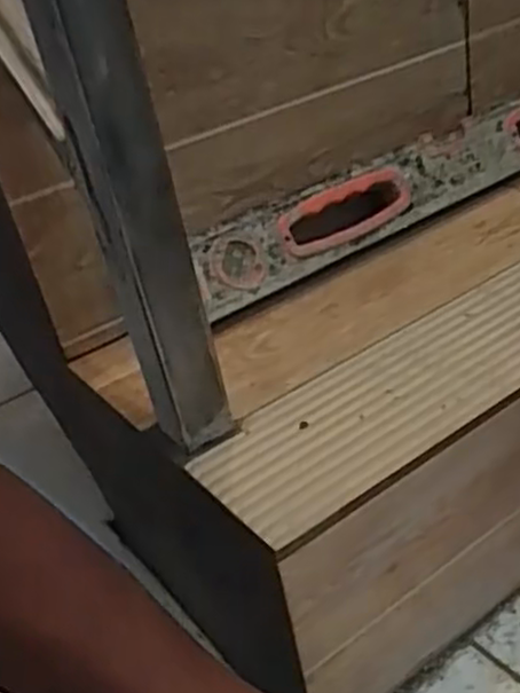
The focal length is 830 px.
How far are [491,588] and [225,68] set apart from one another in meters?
0.404

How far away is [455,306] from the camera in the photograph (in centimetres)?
57.0

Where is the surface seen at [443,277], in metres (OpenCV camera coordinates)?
(0.136, -0.051, 0.608)

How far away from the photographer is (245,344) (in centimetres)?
57.3

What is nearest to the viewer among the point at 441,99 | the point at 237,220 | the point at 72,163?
the point at 72,163

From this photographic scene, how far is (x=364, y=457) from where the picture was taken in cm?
45.6

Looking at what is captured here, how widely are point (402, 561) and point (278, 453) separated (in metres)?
0.101

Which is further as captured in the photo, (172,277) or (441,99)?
(441,99)

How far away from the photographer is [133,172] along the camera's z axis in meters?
0.398

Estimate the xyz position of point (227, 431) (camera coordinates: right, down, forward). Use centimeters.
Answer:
(-1.8, 5.0, 49.0)

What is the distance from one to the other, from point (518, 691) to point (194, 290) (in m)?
0.343

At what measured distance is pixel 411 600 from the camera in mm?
504

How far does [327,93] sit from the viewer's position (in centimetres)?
63.5

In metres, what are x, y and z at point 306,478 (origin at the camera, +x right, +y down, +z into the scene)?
(0.026, 0.072, 0.451)

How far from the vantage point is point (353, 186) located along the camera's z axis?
643 mm

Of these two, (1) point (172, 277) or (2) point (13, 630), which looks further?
(1) point (172, 277)

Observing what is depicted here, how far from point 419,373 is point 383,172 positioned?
20.8 centimetres

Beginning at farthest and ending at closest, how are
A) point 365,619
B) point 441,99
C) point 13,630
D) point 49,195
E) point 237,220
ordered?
point 441,99 → point 237,220 → point 49,195 → point 365,619 → point 13,630

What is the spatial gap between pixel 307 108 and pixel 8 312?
0.299m

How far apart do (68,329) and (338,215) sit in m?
0.216

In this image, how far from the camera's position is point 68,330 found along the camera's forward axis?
0.576m

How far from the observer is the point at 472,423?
1.547 ft

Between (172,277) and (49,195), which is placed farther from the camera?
(49,195)
